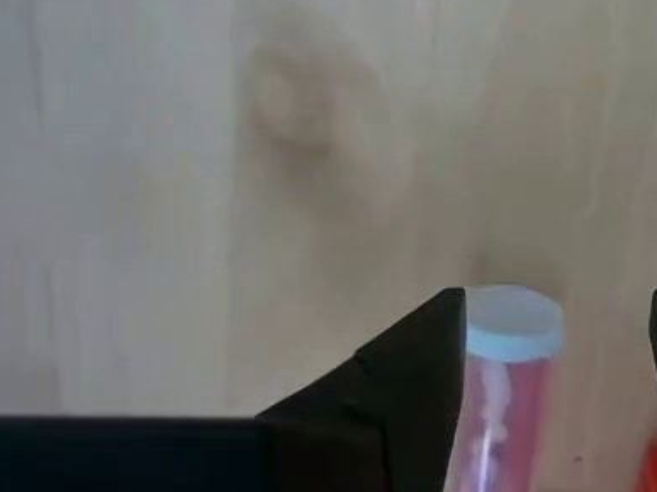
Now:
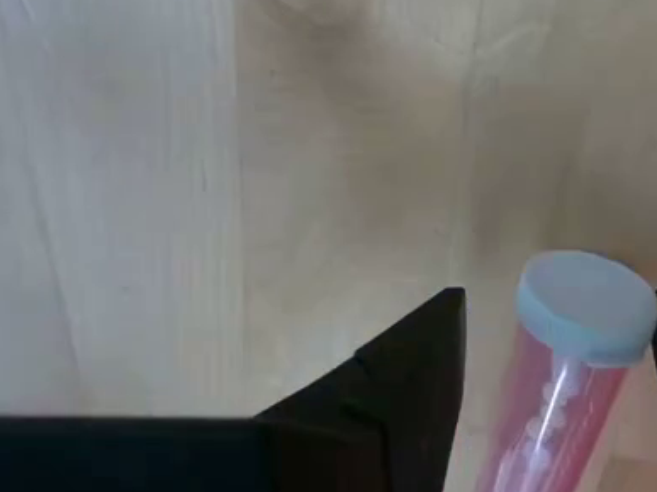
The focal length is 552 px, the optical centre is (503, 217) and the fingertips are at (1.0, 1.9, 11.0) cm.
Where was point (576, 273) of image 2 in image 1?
[505, 300]
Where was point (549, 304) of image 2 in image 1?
[491, 328]
